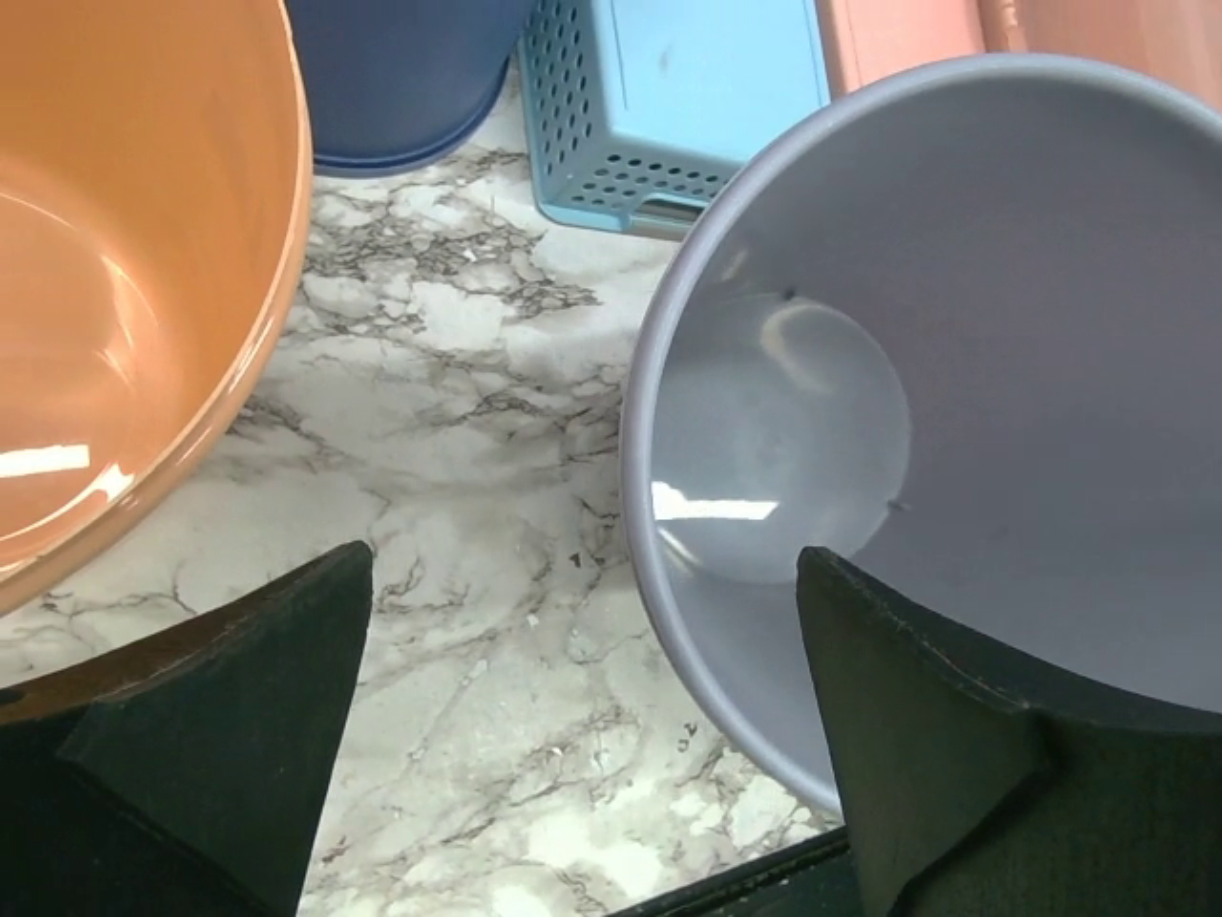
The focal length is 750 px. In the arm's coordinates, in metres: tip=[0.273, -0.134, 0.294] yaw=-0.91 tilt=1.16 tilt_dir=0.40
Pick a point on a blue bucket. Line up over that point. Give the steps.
Blue bucket: pixel (405, 75)
Where the gripper would land: (330, 606)
Gap right in the picture ≈ 0.002 m
Gap up in the picture ≈ 0.260 m
Picture right, in the arm's axes = (cos(yaw), sin(yaw)) = (cos(-0.91), sin(-0.91)) = (0.614, -0.790)
Picture up, in the arm's axes = (-sin(yaw), cos(yaw)) = (0.790, 0.614)
Move = gap right × picture right + gap up × picture up = 0.002 × (0.614, -0.790) + 0.260 × (0.790, 0.614) = (0.207, 0.158) m
Goal = tip + move = (0.273, -0.134) + (0.207, 0.158) = (0.480, 0.024) m
Distance to move = √(0.207² + 0.158²) = 0.260 m
Lined up already (within 0.02 m)? 0.260 ≥ 0.02, so no
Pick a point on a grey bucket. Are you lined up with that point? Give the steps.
Grey bucket: pixel (1045, 348)
Where the gripper would land: (330, 606)
Gap right in the picture ≈ 0.239 m
Gap up in the picture ≈ 0.104 m
Picture right, in the arm's axes = (cos(yaw), sin(yaw)) = (cos(-0.91), sin(-0.91)) = (0.614, -0.790)
Picture up, in the arm's axes = (-sin(yaw), cos(yaw)) = (0.790, 0.614)
Move = gap right × picture right + gap up × picture up = 0.239 × (0.614, -0.790) + 0.104 × (0.790, 0.614) = (0.229, -0.125) m
Goal = tip + move = (0.273, -0.134) + (0.229, -0.125) = (0.502, -0.259) m
Distance to move = √(0.229² + (-0.125)²) = 0.261 m
Lined up (within 0.02 m)? 0.261 ≥ 0.02, so no
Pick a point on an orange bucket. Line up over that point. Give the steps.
Orange bucket: pixel (155, 125)
Where the gripper would land: (330, 606)
Gap right in the picture ≈ -0.095 m
Gap up in the picture ≈ 0.163 m
Picture right, in the arm's axes = (cos(yaw), sin(yaw)) = (cos(-0.91), sin(-0.91)) = (0.614, -0.790)
Picture up, in the arm's axes = (-sin(yaw), cos(yaw)) = (0.790, 0.614)
Move = gap right × picture right + gap up × picture up = -0.095 × (0.614, -0.790) + 0.163 × (0.790, 0.614) = (0.070, 0.175) m
Goal = tip + move = (0.273, -0.134) + (0.070, 0.175) = (0.343, 0.041) m
Distance to move = √(0.070² + 0.175²) = 0.188 m
Lined up already (within 0.02 m)? 0.188 ≥ 0.02, so no
